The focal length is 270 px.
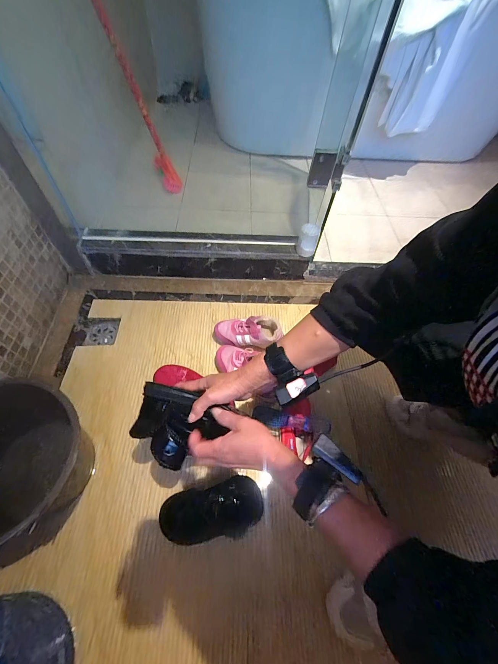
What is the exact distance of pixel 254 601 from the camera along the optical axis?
51.8 cm

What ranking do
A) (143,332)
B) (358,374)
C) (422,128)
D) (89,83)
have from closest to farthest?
1. (358,374)
2. (143,332)
3. (89,83)
4. (422,128)

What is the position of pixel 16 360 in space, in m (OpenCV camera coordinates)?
(-0.587, 0.071, 0.695)

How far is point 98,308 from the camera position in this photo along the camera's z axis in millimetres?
867

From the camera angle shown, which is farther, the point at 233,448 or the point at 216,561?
the point at 216,561

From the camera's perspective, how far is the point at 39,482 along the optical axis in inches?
23.67

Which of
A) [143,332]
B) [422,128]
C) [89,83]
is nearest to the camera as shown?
[143,332]

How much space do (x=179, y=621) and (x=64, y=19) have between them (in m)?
1.562

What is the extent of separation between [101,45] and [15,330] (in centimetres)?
94.0

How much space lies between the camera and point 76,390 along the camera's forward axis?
71.6 cm

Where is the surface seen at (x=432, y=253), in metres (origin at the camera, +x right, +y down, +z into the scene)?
(0.201, -0.086, 0.302)

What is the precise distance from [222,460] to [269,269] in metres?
0.682

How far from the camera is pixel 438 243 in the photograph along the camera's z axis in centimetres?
29.5

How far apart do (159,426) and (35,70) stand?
1.337 metres

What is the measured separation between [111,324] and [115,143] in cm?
93.0

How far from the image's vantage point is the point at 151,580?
0.523m

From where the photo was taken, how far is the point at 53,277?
0.828m

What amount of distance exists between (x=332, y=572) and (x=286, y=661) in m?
0.152

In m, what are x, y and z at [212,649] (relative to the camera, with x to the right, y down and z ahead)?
(-0.064, 0.557, 0.482)

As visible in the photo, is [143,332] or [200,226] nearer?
[143,332]

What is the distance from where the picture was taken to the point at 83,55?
924mm

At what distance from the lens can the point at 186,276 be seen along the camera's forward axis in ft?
3.156

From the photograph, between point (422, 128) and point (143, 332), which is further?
point (422, 128)
